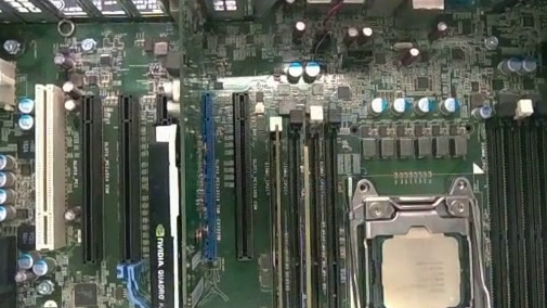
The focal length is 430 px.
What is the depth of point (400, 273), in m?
0.233
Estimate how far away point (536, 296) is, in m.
0.239
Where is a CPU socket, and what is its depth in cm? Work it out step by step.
Location: (419, 271)
Endpoints: (351, 270), (483, 268)
Size in the image = sqrt((483 - 351)**2 + (270 - 268)**2) = 132 px
True size ~ 7.4 cm
Distance = focal length * true size / size in the image = 430 * 7.4 / 132 = 24.1 cm
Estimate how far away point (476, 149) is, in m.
0.244
